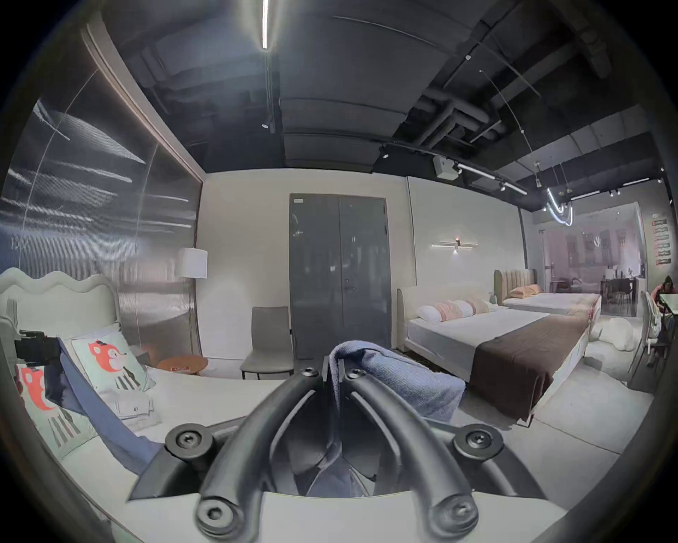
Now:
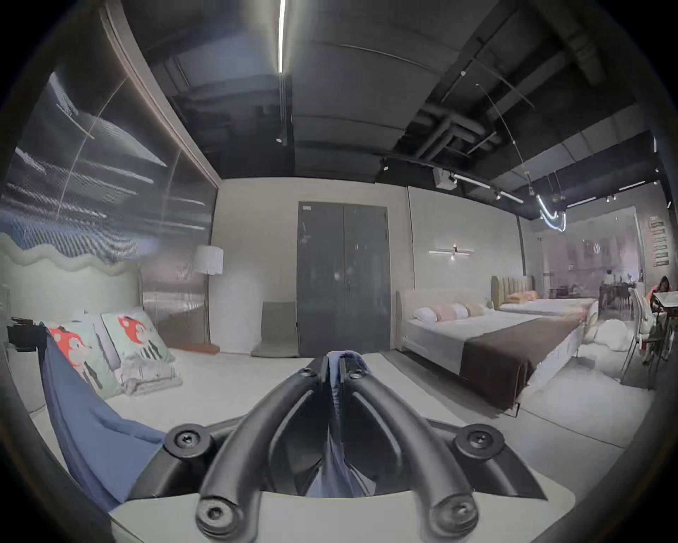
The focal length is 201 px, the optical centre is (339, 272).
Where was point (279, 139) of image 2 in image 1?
[265, 125]
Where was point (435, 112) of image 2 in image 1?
[437, 97]
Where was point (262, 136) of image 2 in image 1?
[250, 125]
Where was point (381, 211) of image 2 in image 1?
[379, 203]
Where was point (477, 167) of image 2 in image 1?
[480, 157]
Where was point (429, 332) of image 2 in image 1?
[434, 334]
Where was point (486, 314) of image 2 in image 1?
[490, 311]
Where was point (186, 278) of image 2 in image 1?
[169, 283]
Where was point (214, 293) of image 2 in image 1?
[201, 295]
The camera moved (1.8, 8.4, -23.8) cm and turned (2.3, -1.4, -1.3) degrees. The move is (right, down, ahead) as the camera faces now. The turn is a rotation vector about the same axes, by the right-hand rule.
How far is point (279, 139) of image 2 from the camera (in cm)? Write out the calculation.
In image 1: (265, 125)
Lens distortion: too large to triangulate
Depth by eye ≈ 179.7 cm
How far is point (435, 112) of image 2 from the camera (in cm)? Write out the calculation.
In image 1: (437, 97)
Lens distortion: too large to triangulate
Depth by eye ≈ 215.1 cm
